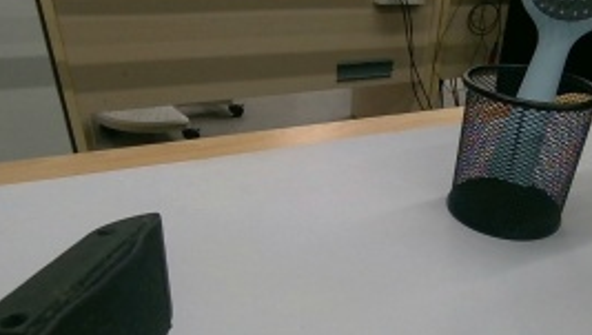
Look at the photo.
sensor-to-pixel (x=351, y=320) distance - 0.25 m.
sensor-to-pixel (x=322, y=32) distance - 1.53 m.
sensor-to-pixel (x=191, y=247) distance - 0.31 m.
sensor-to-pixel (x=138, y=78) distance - 1.41 m.
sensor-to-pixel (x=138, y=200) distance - 0.36 m.
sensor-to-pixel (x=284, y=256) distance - 0.30 m.
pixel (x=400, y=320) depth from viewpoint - 0.24 m.
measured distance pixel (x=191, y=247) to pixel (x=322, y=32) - 1.31 m.
